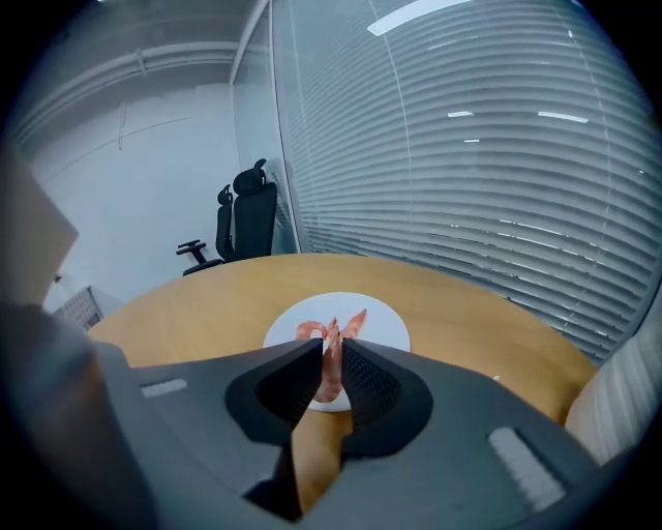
Question: Who's closer to the camera, the white plate seen at (385, 323) or pixel (449, 242)?
Answer: The white plate seen at (385, 323).

Question: Who's closer to the camera, pixel (313, 262) or pixel (453, 318)?
Answer: Pixel (453, 318).

Question: Who's closer to the camera, the curled pink shrimp seen at (307, 329) or pixel (204, 219)?
Answer: The curled pink shrimp seen at (307, 329).

